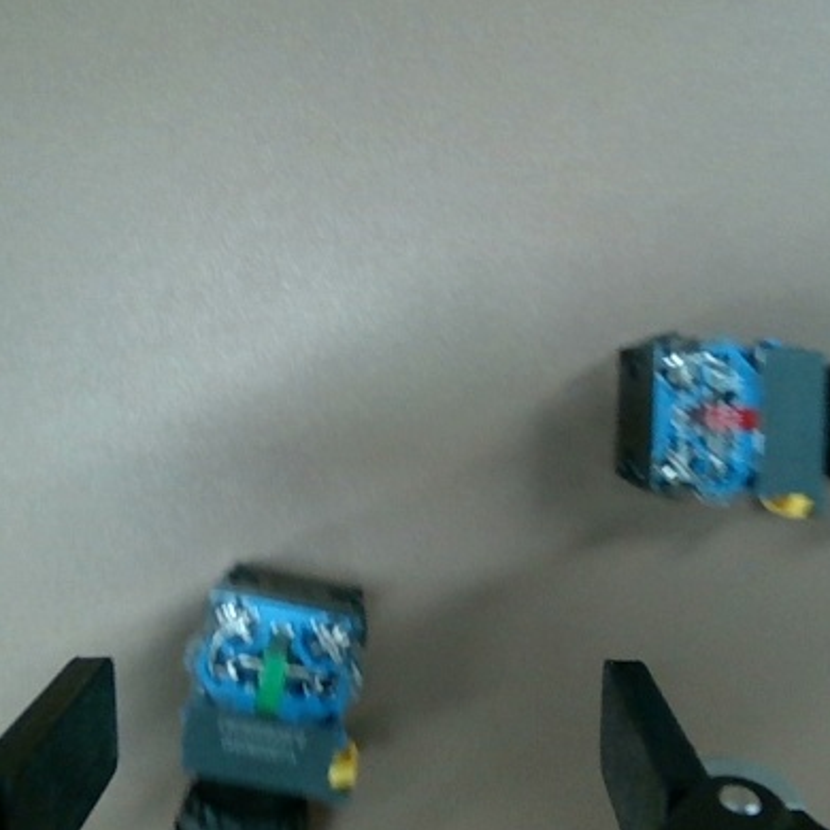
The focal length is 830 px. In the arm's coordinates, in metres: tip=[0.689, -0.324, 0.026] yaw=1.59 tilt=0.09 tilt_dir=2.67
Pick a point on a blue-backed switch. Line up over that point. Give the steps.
Blue-backed switch: pixel (271, 711)
Where the gripper would land: (362, 655)
Offset right in the picture ≈ -0.019 m
Offset up in the picture ≈ -0.011 m
Picture right, in the arm's axes = (cos(yaw), sin(yaw)) = (cos(1.59), sin(1.59)) = (-0.019, 1.000)
Picture up, in the arm's axes = (-sin(yaw), cos(yaw)) = (-1.000, -0.019)
Move = offset right * picture right + offset up * picture up = -0.019 * (-0.019, 1.000) + (-0.011) * (-1.000, -0.019) = (0.011, -0.019) m
Goal = tip + move = (0.689, -0.324) + (0.011, -0.019) = (0.700, -0.343) m
Length of the move = sqrt(0.011^2 + (-0.019)^2) = 0.022 m
Lined up before the move (within 0.02 m)? 0.022 >= 0.02, so no
